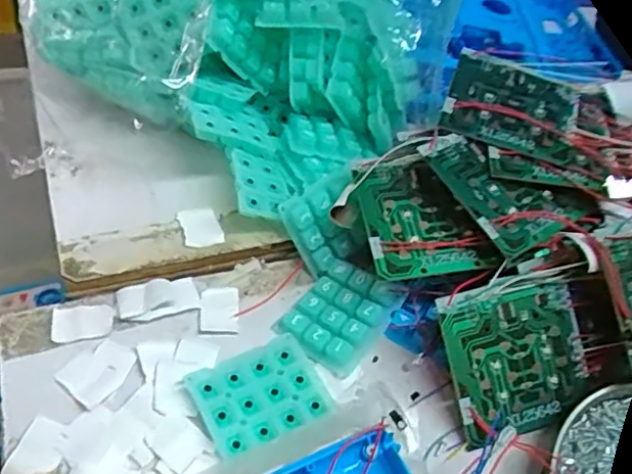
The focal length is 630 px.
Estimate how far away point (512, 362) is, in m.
0.32
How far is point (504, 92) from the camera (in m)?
0.36
